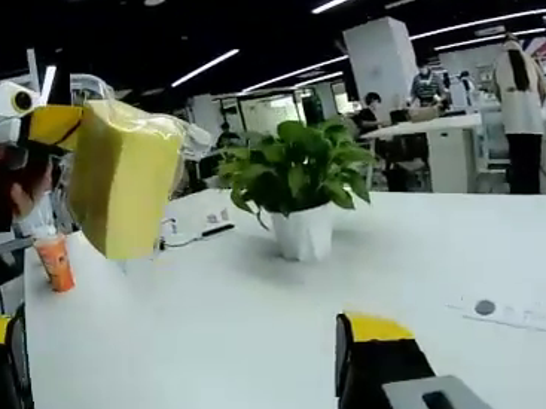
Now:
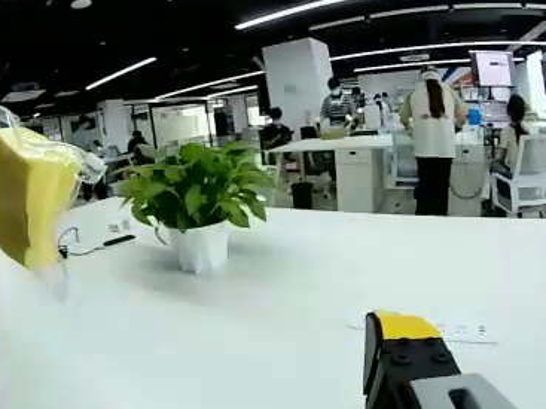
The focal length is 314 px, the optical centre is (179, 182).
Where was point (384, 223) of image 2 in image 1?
[484, 203]
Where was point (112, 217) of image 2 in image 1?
[210, 207]
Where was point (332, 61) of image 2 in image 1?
[412, 40]
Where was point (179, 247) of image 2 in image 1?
[282, 233]
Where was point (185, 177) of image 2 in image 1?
[285, 157]
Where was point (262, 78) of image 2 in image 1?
[347, 63]
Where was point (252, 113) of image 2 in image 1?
[340, 100]
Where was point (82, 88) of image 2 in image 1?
[168, 85]
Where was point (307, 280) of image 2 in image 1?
[413, 265]
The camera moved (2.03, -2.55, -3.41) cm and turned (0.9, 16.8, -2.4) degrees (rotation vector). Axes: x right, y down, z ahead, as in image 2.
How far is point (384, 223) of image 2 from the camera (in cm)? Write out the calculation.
Same point in image 1: (484, 203)
Lens distortion: too large to triangulate
Depth by eye ≈ 80.9 cm
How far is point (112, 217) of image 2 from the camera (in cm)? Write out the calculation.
Same point in image 1: (210, 207)
Lens distortion: small
Corrected for the turn = (210, 207) rotated by (-0.9, -16.8, 2.4) degrees = (116, 212)
Parallax in y = 212 - 217 = -5 px, too small to triangulate
Depth by eye ≈ 142.5 cm
